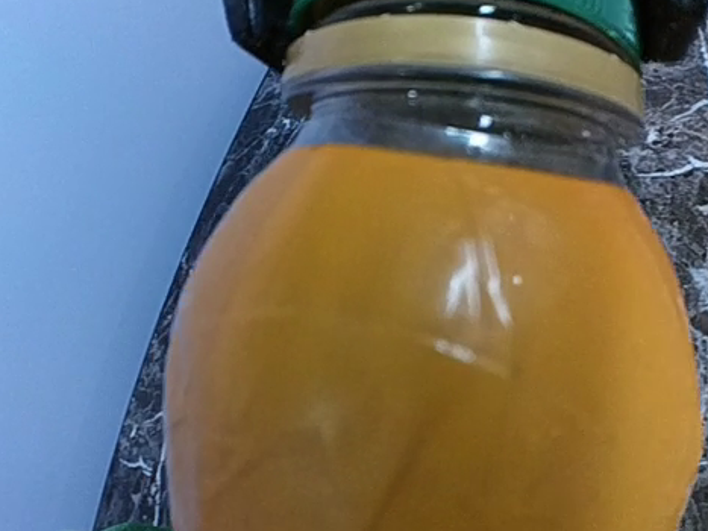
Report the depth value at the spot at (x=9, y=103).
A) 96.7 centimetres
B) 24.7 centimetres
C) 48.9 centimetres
C
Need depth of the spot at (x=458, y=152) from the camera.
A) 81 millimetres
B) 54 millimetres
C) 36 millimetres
B
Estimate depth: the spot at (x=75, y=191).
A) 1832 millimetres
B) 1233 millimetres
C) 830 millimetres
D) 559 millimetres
D
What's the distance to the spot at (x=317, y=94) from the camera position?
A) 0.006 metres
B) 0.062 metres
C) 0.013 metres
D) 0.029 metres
B
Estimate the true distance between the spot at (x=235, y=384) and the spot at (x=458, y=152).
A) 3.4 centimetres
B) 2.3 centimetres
A
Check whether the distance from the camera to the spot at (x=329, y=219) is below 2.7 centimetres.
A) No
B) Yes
A
